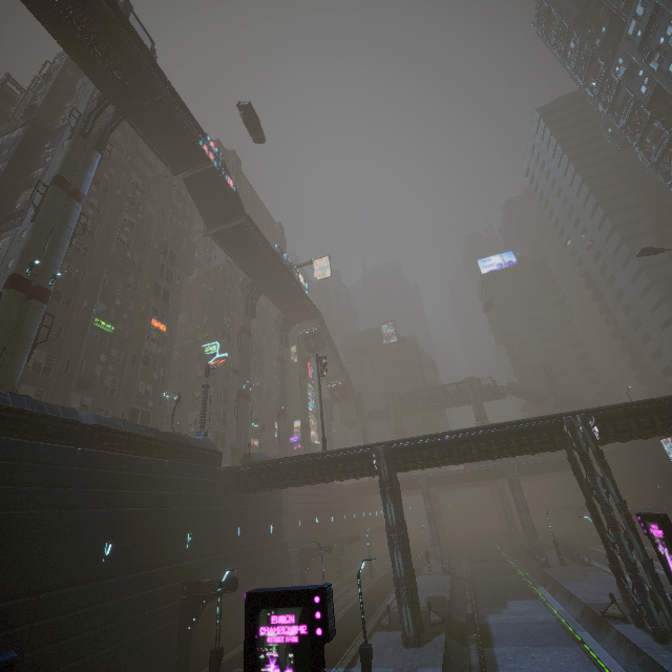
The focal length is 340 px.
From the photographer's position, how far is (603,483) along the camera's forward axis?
22.2 meters

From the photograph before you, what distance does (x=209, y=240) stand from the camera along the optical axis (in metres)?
59.0

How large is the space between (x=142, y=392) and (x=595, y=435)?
1508 inches

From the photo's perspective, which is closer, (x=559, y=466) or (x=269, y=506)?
(x=269, y=506)

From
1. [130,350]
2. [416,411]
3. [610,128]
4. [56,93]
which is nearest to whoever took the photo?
[130,350]

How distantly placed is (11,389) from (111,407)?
1411 cm

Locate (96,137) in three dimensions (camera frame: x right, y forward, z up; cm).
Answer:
(-2021, 2830, 1676)

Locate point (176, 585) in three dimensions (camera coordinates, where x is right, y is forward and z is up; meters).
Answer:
(-9.72, 20.53, -15.24)

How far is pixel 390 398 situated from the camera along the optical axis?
73.6m

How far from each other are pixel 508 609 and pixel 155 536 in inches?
1180

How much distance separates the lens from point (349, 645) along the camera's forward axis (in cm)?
2227

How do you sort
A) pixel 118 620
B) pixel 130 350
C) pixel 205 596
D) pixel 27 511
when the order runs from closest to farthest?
pixel 27 511, pixel 118 620, pixel 205 596, pixel 130 350

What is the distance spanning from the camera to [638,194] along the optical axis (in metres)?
58.5

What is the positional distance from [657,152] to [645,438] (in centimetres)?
4039

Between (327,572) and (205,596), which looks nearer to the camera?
(205,596)

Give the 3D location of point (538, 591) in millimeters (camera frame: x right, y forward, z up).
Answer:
(19720, 32781, -24944)

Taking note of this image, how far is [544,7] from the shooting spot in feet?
196

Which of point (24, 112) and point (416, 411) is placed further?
point (416, 411)

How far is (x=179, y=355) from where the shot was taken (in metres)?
47.8

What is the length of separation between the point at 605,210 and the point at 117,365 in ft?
256

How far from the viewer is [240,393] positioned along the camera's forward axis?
40.8 meters

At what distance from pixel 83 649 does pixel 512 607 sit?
106 feet

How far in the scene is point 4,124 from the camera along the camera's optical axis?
4038 cm
